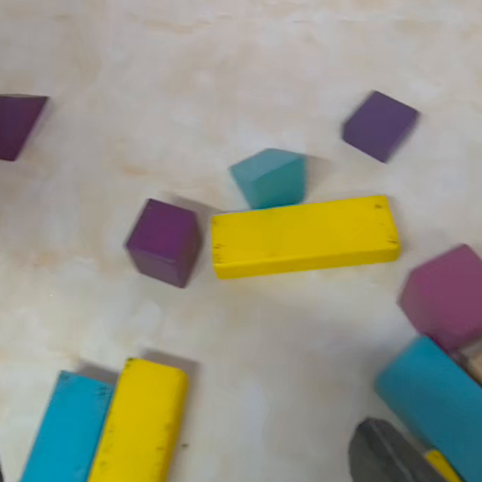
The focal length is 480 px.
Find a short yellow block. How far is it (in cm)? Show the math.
Location: (341, 232)
Opposite edges: (212, 248), (395, 227)
Size in pixels = √((395 - 212)² + (248 - 227)²) = 184 px
Actual size ≈ 9.1 cm
Distance from the camera = focal length · actual size / size in pixels = 480 · 9.1 / 184 = 23.7 cm
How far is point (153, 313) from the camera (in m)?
0.252
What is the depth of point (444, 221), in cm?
24.6
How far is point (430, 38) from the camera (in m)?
0.317
